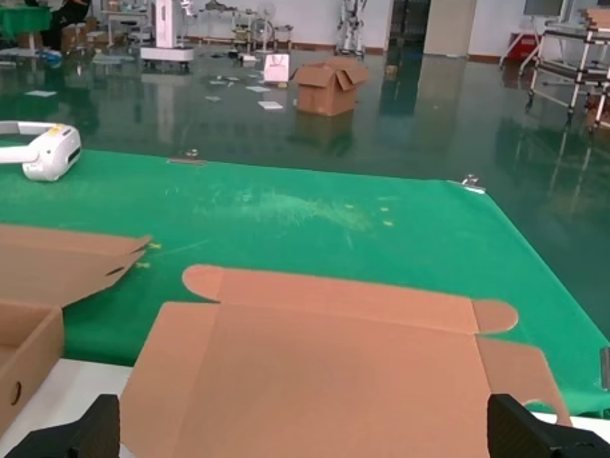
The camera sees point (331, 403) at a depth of 38.8 cm.
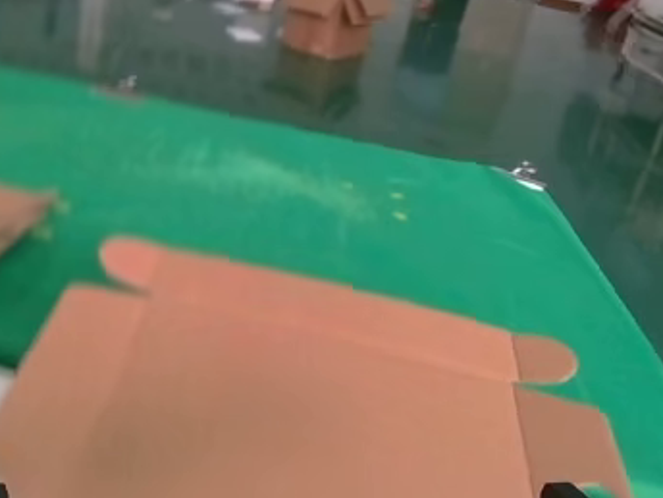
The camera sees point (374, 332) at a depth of 48.3 cm.
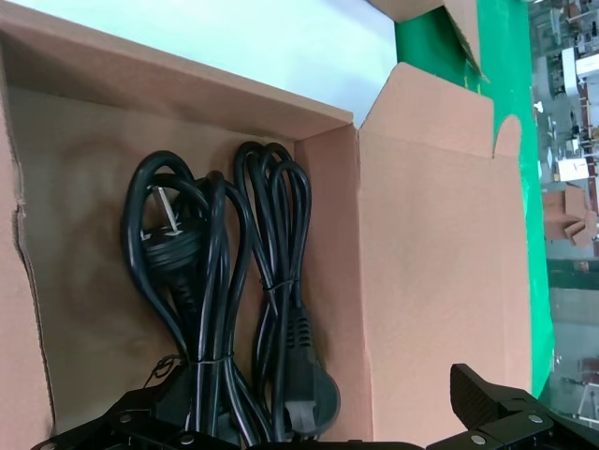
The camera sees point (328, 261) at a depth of 22.9 cm.
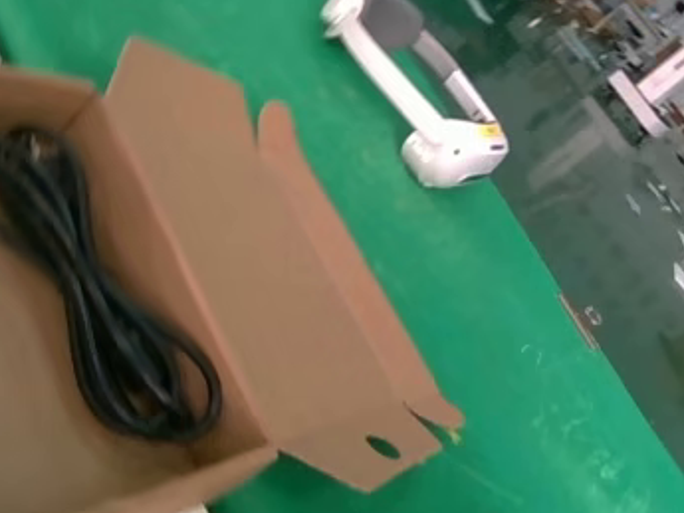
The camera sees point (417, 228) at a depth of 73.4 cm.
